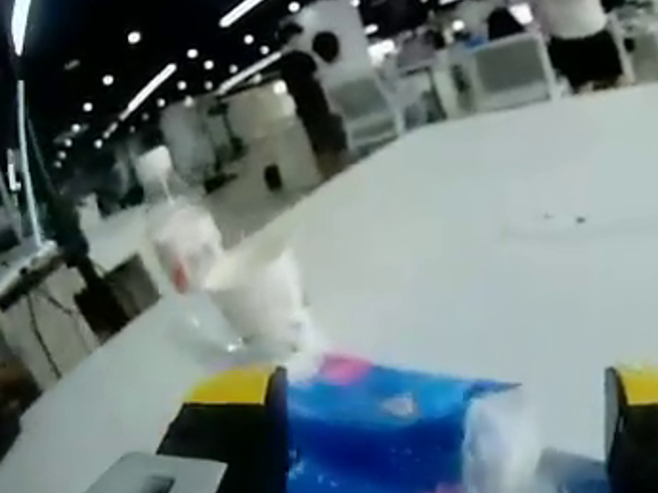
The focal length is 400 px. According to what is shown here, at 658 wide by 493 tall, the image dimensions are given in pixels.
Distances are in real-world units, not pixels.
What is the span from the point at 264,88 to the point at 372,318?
5.249 metres

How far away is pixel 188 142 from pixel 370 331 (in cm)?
542.8

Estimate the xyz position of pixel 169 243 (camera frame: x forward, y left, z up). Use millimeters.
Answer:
(311, 130, -1)

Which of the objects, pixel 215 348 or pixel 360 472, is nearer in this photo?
pixel 360 472

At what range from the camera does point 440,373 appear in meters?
0.215

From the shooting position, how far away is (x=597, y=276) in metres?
0.218

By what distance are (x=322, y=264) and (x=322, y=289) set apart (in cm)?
5.6

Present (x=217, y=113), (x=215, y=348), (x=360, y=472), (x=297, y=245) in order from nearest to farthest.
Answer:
(x=360, y=472) < (x=215, y=348) < (x=297, y=245) < (x=217, y=113)

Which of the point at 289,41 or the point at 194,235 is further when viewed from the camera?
the point at 289,41

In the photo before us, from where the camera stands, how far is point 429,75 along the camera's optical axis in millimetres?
3182

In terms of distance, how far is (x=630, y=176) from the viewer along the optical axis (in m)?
0.306

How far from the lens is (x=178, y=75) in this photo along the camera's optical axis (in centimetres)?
497.0

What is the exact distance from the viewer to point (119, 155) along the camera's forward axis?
4.858 meters

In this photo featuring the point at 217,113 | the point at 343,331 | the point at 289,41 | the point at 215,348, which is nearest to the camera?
the point at 343,331

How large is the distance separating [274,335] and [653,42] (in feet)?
9.561

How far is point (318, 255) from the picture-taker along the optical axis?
18.24 inches

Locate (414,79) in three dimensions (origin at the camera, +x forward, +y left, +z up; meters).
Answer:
(3.203, -0.686, 1.430)

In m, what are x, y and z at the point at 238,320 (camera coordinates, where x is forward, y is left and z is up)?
(0.265, 0.062, -0.049)

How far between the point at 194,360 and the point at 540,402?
29.3cm

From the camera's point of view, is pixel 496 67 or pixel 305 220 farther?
pixel 496 67

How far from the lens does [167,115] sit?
5.019 meters

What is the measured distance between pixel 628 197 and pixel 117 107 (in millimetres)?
5809

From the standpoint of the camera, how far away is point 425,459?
139 millimetres
